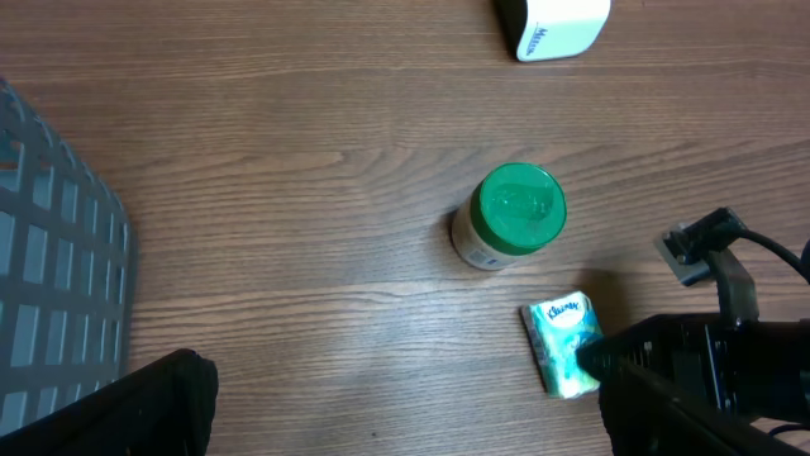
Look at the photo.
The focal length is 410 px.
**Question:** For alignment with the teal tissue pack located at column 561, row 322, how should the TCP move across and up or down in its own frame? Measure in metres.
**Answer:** right: 0.124 metres, then down: 0.139 metres

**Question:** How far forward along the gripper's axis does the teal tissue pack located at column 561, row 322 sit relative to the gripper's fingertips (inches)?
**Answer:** about 7.5 inches

